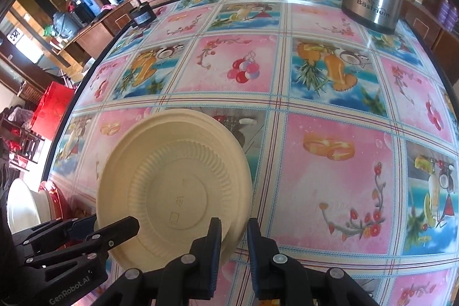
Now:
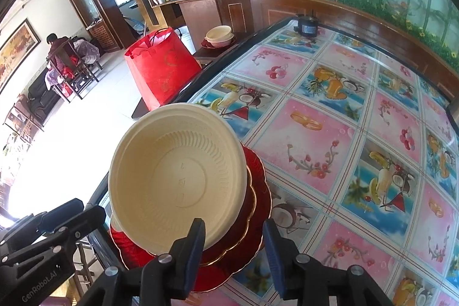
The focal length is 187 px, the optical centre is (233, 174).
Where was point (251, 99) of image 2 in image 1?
[81, 131]
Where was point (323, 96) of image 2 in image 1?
[130, 88]
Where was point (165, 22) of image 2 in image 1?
[75, 61]
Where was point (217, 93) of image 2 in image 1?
[66, 137]
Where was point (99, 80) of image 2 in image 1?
[45, 139]
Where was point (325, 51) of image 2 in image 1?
[156, 30]
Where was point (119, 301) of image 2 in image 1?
on the gripper
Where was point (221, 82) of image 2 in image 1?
[69, 124]
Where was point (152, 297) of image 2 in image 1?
on the gripper
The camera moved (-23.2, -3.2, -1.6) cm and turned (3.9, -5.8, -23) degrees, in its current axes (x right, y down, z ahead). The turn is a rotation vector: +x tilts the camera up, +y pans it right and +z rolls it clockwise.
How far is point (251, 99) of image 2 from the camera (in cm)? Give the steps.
Same point in image 1: (81, 131)
Lens distortion: too large to triangulate
Depth ≈ 29.9 cm
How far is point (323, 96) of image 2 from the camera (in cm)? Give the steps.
Same point in image 1: (130, 88)
Lens distortion: too large to triangulate
Depth ≈ 28.0 cm
